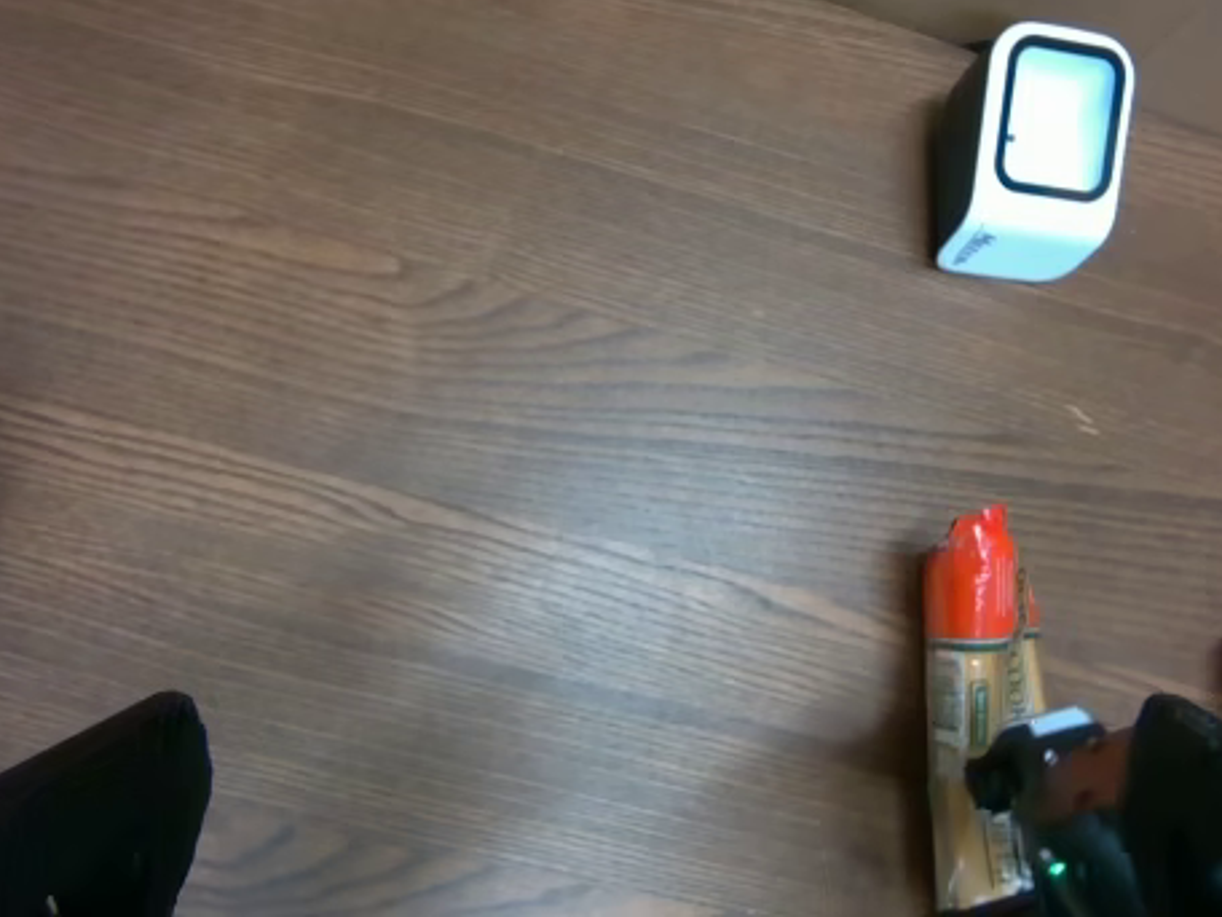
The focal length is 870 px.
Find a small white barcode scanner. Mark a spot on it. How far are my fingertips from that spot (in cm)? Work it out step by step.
Where the fingertips would meet: pixel (644, 745), depth: about 9.5 cm
Small white barcode scanner: pixel (1038, 103), depth: about 47.4 cm
Forward = object depth - fingertip depth = 47.4 - 9.5 = 37.9 cm
Right of the fingertips: about 21.2 cm
Down from the fingertips: about -21.7 cm
Distance = sqrt(forward^2 + right^2 + down^2) = sqrt(37.9^2 + 21.2^2 + (-21.7)^2) = 48.5 cm
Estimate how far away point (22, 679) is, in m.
0.391
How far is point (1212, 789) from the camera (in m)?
0.077
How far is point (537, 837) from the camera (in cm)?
41.7
